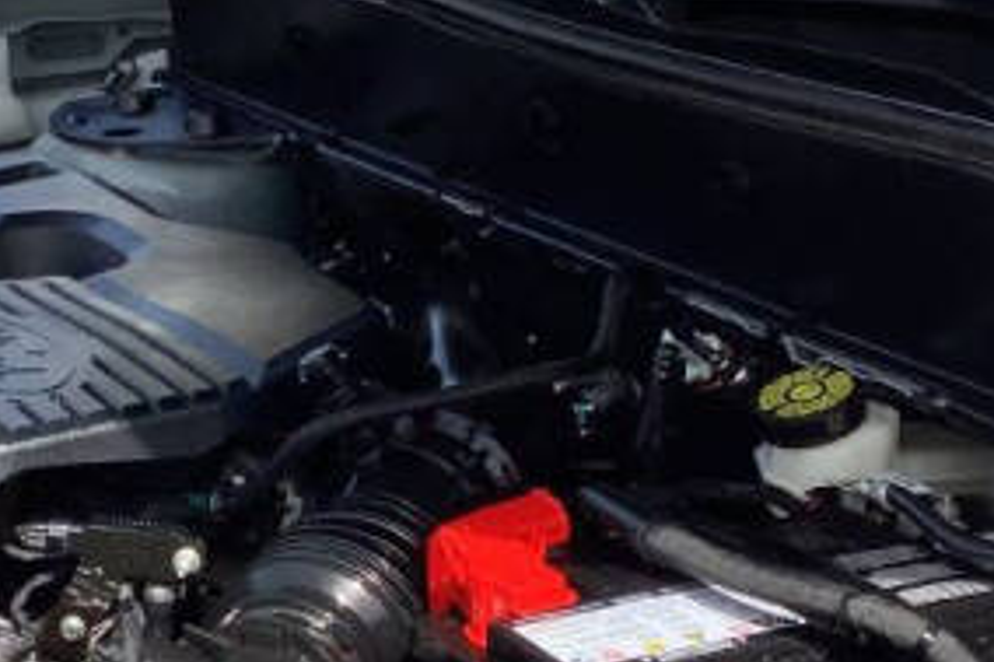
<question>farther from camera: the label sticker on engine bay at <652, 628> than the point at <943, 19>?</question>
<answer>no</answer>
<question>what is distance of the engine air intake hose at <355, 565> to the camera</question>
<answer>186 cm</answer>
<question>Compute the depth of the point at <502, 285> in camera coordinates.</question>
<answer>216 cm</answer>
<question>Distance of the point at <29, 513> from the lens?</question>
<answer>203 cm</answer>
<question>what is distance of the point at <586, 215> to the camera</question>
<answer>207 cm</answer>
